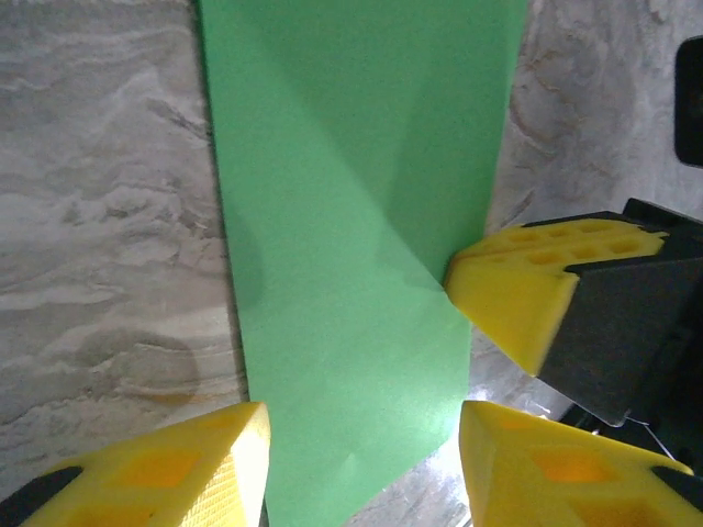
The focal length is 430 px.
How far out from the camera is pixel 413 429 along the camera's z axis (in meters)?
0.174

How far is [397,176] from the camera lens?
11.6cm

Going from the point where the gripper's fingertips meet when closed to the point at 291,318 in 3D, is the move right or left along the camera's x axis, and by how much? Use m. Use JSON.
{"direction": "left", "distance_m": 0.018}

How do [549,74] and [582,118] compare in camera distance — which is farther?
[582,118]

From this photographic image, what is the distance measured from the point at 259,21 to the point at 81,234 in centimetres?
4.8

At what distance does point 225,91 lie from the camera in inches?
3.06

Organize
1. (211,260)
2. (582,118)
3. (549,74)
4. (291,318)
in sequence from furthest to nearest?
(582,118) > (549,74) > (291,318) > (211,260)

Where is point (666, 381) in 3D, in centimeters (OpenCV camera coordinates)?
(9.6, 3.7, 13.2)

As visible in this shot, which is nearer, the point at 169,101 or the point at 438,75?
the point at 169,101

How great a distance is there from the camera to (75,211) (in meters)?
0.068

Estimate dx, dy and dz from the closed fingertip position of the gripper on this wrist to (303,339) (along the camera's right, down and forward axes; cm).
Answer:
(-1.5, -1.5, 2.0)

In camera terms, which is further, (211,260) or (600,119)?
(600,119)

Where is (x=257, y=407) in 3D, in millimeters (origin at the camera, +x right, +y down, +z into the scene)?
(-20, 29, 86)

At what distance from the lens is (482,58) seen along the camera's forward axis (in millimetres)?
124

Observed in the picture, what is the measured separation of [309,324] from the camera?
0.370ft

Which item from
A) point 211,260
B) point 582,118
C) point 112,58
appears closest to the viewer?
point 112,58

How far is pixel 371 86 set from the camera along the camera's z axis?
10.0 cm

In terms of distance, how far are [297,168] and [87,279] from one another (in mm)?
46

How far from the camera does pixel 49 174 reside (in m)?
0.064

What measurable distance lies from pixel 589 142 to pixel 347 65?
149mm

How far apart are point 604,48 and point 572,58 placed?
0.028 m

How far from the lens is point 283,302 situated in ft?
0.342

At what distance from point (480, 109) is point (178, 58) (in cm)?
9.2

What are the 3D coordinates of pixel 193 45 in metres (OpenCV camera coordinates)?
(-0.027, -0.037, 0.072)

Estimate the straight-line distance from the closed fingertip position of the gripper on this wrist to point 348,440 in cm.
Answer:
5.7

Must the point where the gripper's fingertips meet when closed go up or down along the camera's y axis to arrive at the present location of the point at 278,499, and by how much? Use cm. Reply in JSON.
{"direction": "down", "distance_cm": 3.6}
